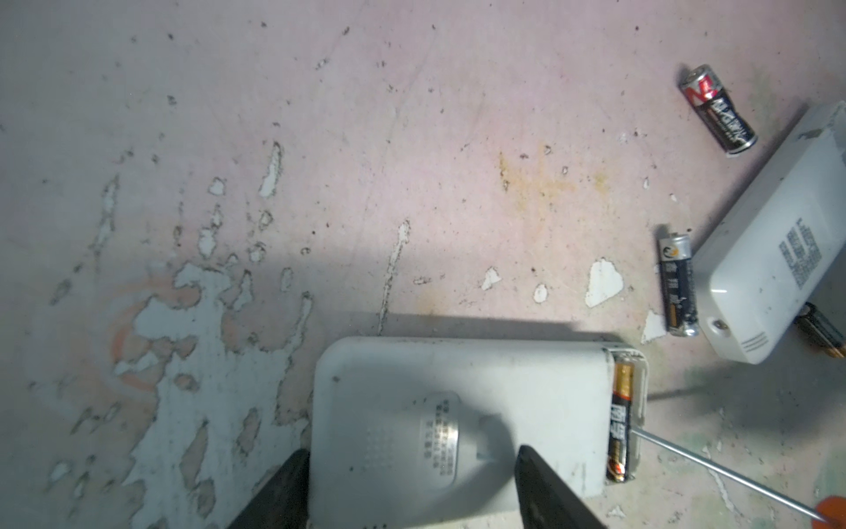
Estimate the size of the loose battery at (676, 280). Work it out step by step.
Real span ≈ 4.2 cm
Edges: (672, 235), (683, 336)
Span in the image = √((683 − 672)² + (336 − 235)²) = 102 px
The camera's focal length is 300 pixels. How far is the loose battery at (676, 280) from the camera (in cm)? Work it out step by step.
Distance = focal length × real span / span in the image = 300 × 4.2 / 102 = 12.4 cm
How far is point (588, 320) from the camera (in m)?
0.13
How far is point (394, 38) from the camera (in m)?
0.10
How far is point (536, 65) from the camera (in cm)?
11.6
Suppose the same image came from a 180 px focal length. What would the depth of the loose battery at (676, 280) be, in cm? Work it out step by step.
Distance = focal length × real span / span in the image = 180 × 4.2 / 102 = 7.4 cm
